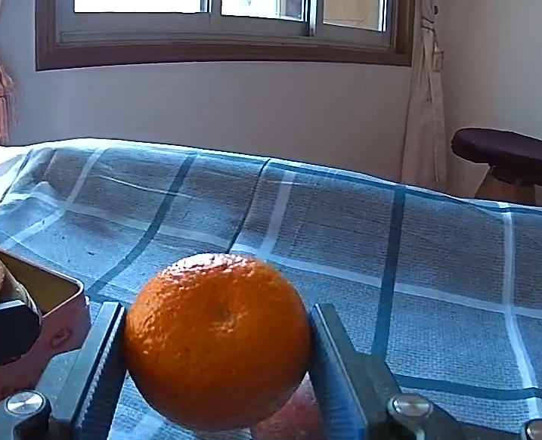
1. Figure out whether pixel column 360, row 345 or pixel column 485, row 93 is nearer the camera.
pixel column 360, row 345
2. Distance to pixel column 429, row 175 exceeds distance to pixel column 200, row 228 by how much (inches)? Leave out the unit.
77.7
3. Estimate depth: pixel column 90, row 48. Measure in inches. Leave out the unit.
44.6
